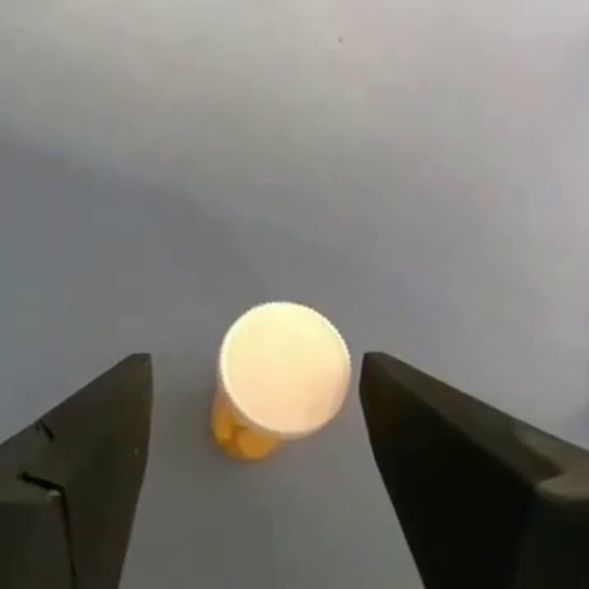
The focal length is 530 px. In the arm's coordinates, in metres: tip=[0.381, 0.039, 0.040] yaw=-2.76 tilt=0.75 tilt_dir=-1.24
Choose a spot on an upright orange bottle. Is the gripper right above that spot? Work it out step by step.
Upright orange bottle: at (275, 380)
Spot straight below the gripper: (270, 379)
Gap right in the image ≈ 0.000 m
Gap up in the image ≈ -0.002 m
Image right, in the arm's axes = (cos(yaw), sin(yaw)) = (cos(-2.76), sin(-2.76)) = (-0.928, -0.372)
Image up, in the arm's axes = (-sin(yaw), cos(yaw)) = (0.372, -0.928)
Move = gap right · image right + gap up · image up = 0.000 · (-0.928, -0.372) + (-0.002) · (0.372, -0.928) = (-0.001, 0.002) m
Goal = tip + move = (0.381, 0.039) + (-0.001, 0.002) = (0.380, 0.041) m
Distance to move = √((-0.001)² + 0.002²) = 0.002 m
Lined up (within 0.02 m)? 0.002 < 0.02, so yes
